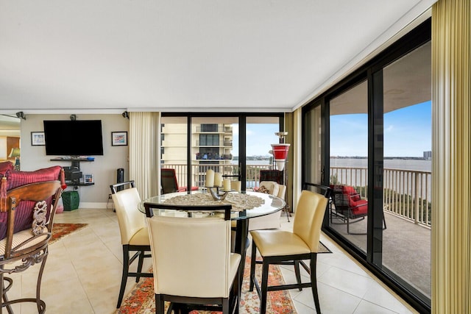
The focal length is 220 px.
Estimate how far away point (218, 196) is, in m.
2.234
